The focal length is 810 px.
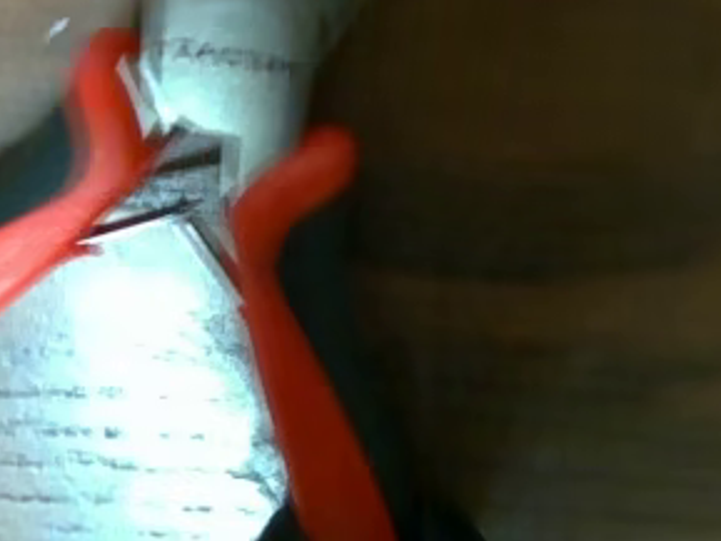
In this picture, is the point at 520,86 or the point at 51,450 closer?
the point at 520,86

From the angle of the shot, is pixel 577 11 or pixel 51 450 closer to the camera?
pixel 577 11

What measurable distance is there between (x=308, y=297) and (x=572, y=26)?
0.035 m

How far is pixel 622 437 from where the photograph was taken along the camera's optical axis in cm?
8.7

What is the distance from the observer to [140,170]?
0.252ft

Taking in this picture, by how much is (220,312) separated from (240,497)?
2.4 centimetres

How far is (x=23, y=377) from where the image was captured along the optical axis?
0.091 meters

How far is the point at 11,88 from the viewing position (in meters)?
0.078

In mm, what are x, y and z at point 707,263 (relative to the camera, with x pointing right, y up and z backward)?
(34, 1, -79)

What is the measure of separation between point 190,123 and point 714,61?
0.047 m

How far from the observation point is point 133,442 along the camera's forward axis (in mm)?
93

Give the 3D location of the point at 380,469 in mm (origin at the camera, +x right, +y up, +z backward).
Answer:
(2, -20, -83)

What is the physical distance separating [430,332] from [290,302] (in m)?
0.016

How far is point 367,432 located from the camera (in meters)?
0.082

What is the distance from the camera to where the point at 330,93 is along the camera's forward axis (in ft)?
0.248

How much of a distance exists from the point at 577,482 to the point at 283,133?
5.0 centimetres

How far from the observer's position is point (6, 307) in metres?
0.081

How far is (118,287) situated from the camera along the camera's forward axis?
8.6 centimetres

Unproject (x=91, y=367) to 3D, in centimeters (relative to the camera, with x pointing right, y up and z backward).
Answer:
(-3.0, -1.1, -9.0)

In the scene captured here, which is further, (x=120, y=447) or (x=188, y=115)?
(x=120, y=447)

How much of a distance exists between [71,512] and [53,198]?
0.140 feet
